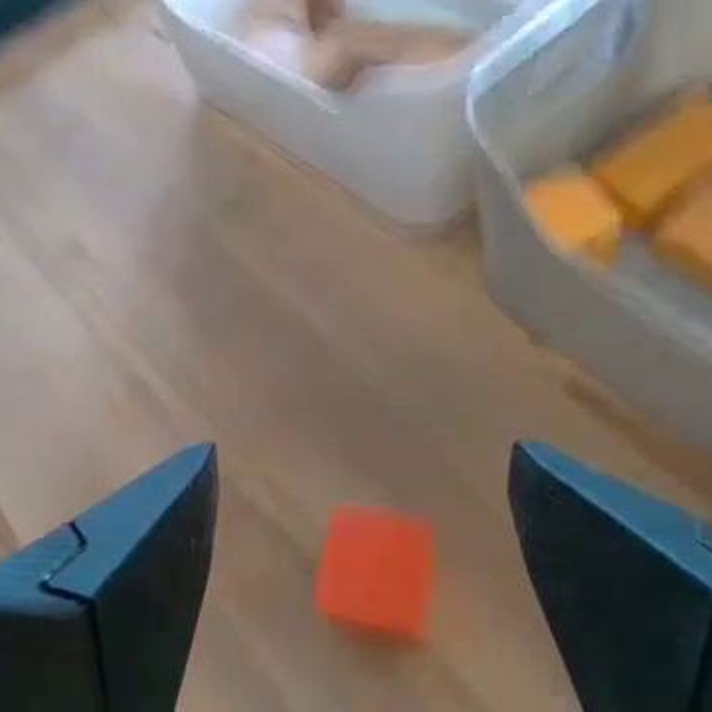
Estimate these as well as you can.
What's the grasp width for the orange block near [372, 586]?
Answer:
Approx. 3.0 cm
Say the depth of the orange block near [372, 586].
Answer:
Approx. 17.3 cm
